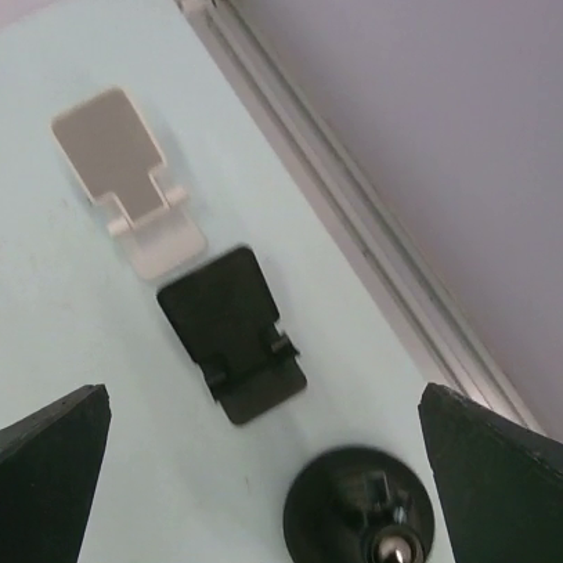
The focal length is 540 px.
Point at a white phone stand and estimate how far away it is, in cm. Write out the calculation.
Pixel: (112, 150)
Opposite edges: (83, 102), (179, 264)
Span in pixels = √((179 − 83)² + (264 − 102)²) = 188 px
Physical span ≈ 14.8 cm
Depth = focal length × physical span / span in pixels = 540 × 14.8 / 188 = 42.5 cm
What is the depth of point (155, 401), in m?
0.446
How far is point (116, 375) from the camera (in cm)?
45.4
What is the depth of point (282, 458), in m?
0.428
